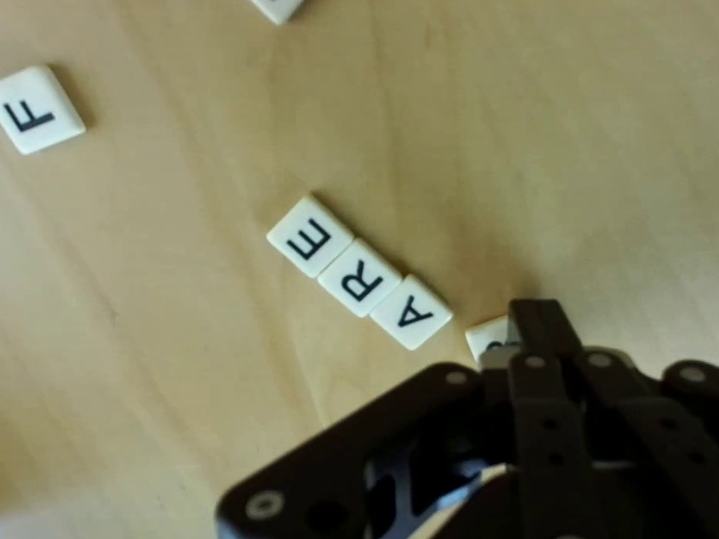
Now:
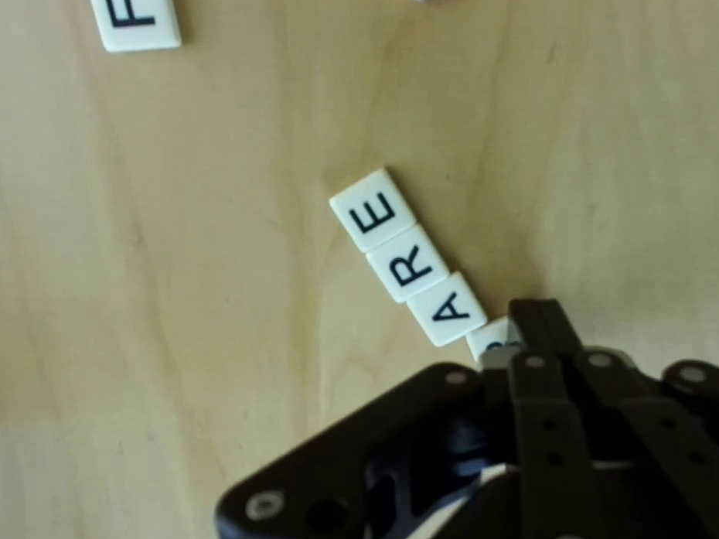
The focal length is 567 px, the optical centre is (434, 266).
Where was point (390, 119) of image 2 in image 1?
[295, 145]
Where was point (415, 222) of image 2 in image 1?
[353, 238]
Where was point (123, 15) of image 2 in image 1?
[25, 118]
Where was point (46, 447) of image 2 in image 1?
[98, 513]
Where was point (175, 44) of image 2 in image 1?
[80, 130]
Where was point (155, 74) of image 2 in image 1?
[73, 162]
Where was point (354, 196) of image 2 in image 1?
[288, 227]
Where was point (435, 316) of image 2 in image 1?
[400, 322]
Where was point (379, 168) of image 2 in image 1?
[304, 195]
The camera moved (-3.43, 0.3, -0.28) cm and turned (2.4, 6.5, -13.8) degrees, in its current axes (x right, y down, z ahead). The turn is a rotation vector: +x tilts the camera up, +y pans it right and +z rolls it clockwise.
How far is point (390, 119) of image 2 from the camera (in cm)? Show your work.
In image 1: (295, 145)
Lens distortion: small
Corrected for the turn = (295, 145) rotated by (-2.4, -6.5, 13.8) degrees = (258, 128)
Shift in x = 258 - 390 = -132 px
Pixels from centre = 258 - 434 = -176 px
Depth = (focal length · move right - pixels from centre · move ahead) / shift = (567 · (-3.43) - (-176) · (-0.28)) / (-132) = (-1944.81 - 49.28) / (-132) = -1994.09 / (-132) = 15.1 cm
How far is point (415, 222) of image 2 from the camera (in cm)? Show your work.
In image 1: (353, 238)
Lens distortion: small
Corrected for the turn = (353, 238) rotated by (-2.4, -6.5, 13.8) degrees = (293, 235)
Shift in x = 293 - 415 = -122 px
Pixels from centre = 293 - 434 = -141 px
Depth = (focal length · move right - pixels from centre · move ahead) / shift = (567 · (-3.43) - (-141) · (-0.28)) / (-122) = (-1944.81 - 39.48) / (-122) = -1984.29 / (-122) = 16.3 cm
